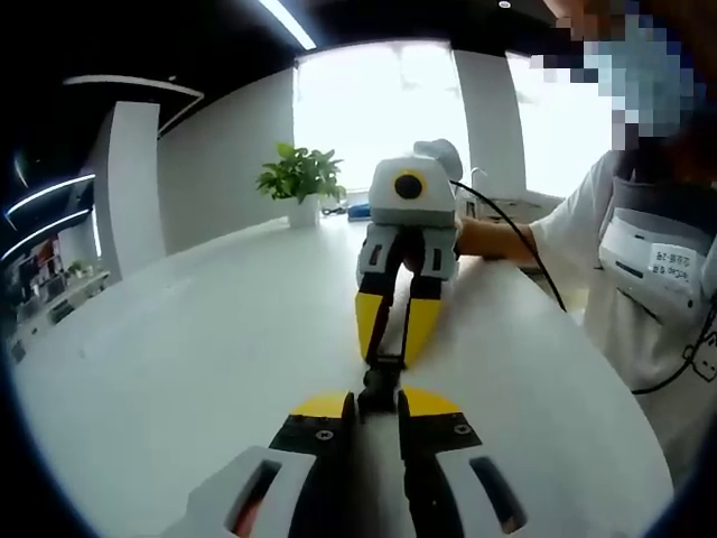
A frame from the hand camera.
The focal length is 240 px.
From the lens, the point at x=250, y=423 is about 0.113m away.
From the viewpoint of this photo, the point at x=464, y=304 is 0.234m away.
From the viewpoint of this photo, the point at x=455, y=228 is 0.218m away.
Comparing the point at x=310, y=246 and the point at x=503, y=196, the smaller distance from the camera belongs to the point at x=310, y=246.
The camera is separated from the point at x=221, y=209 by 2.387m.
